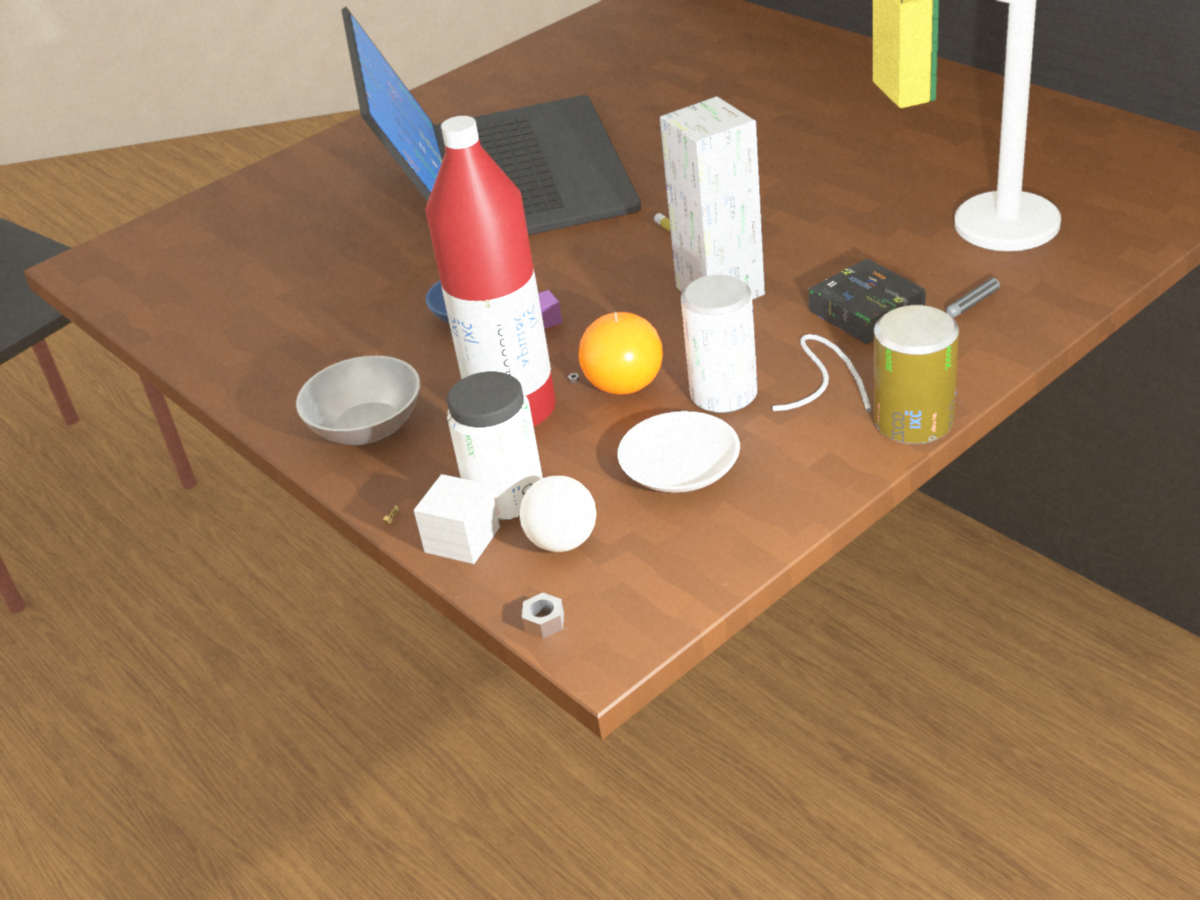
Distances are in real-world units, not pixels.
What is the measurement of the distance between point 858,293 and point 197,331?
0.737 meters

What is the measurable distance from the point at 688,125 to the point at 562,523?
452 millimetres

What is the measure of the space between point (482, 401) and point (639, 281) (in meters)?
0.407

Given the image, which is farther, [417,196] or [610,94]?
[610,94]

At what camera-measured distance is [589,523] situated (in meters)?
1.254

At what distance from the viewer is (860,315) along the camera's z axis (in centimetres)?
145.9

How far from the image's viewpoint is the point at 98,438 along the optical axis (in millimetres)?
2855

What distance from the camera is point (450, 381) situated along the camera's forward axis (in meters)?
1.503

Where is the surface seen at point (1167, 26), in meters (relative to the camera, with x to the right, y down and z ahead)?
(0.662, -0.494, 1.688)

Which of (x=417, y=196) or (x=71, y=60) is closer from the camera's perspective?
(x=417, y=196)

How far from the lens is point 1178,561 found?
82.49 inches

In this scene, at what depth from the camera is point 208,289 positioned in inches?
67.16

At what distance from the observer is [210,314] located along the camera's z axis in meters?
1.662

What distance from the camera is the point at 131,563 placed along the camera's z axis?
254.9cm

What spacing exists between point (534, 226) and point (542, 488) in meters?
0.550

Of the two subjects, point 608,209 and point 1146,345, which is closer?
point 608,209

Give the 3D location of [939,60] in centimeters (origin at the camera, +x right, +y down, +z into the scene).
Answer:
(45.9, -52.6, 195.4)
